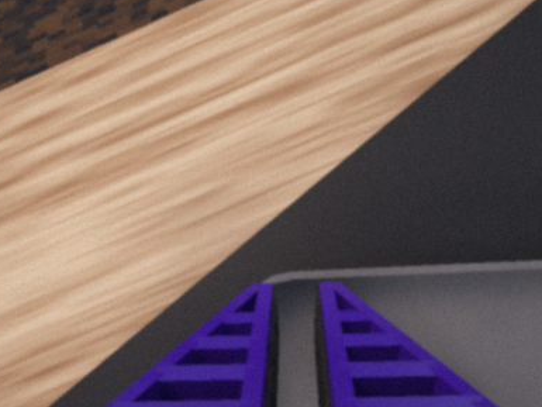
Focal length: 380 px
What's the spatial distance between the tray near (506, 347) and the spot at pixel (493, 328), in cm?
0.7 cm

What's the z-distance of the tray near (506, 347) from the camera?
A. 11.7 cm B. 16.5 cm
A.

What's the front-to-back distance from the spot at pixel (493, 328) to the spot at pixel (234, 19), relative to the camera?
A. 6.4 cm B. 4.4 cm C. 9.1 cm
B.

